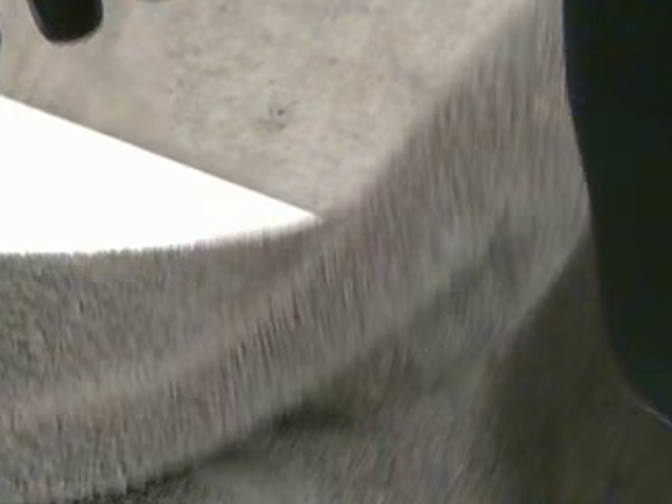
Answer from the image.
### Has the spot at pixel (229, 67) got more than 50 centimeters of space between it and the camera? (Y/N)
Y

